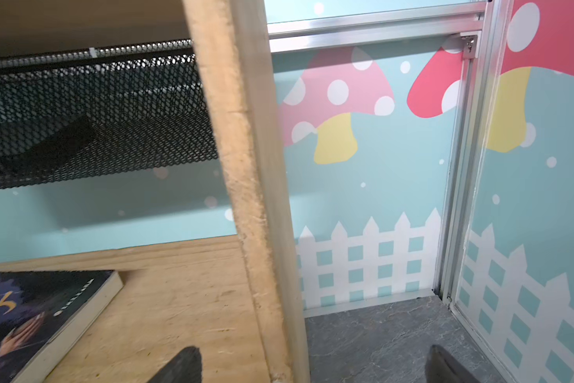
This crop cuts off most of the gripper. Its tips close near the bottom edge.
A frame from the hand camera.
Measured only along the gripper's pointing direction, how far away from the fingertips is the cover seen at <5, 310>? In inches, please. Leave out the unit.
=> 4
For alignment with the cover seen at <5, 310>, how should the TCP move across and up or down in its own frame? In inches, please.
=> 10 left, 3 down
